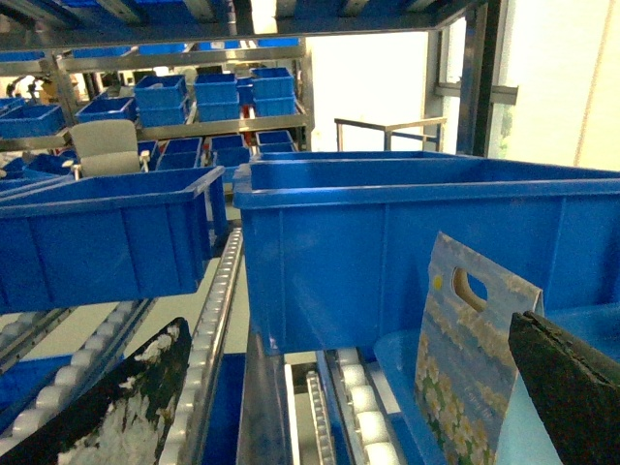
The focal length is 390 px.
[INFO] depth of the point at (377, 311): 0.402 metres
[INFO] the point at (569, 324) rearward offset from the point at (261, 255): 0.060 metres
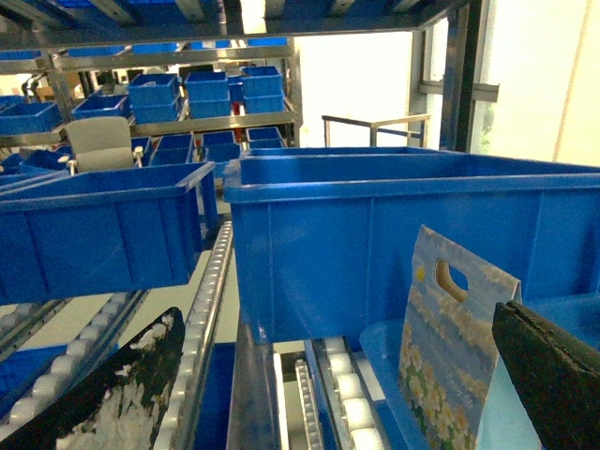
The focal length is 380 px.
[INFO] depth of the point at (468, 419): 0.229 metres
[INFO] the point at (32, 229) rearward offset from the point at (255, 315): 0.179 metres
